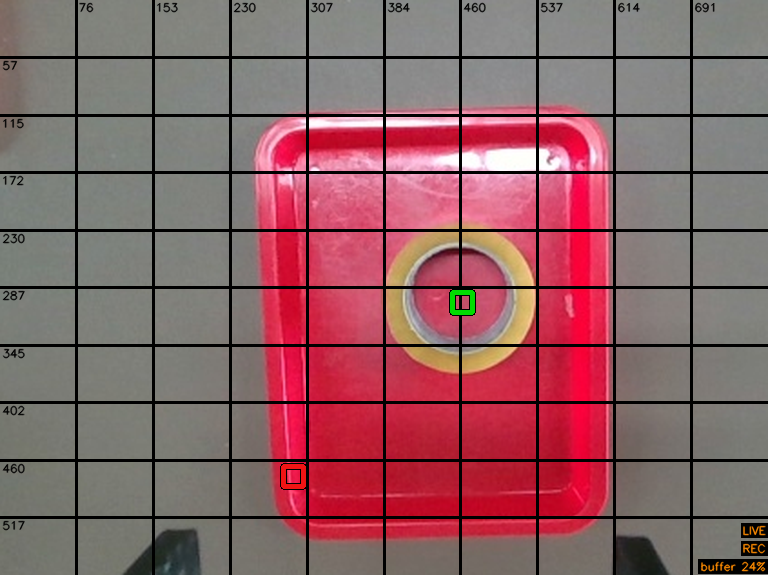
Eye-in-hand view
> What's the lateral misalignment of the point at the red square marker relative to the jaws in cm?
11.8 centimeters left
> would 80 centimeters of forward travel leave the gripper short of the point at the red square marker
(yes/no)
No
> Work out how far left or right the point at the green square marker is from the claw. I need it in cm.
1.7 centimeters right
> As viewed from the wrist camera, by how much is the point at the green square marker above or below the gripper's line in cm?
0.8 centimeters up
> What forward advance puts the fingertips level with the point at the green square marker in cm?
41.0 centimeters
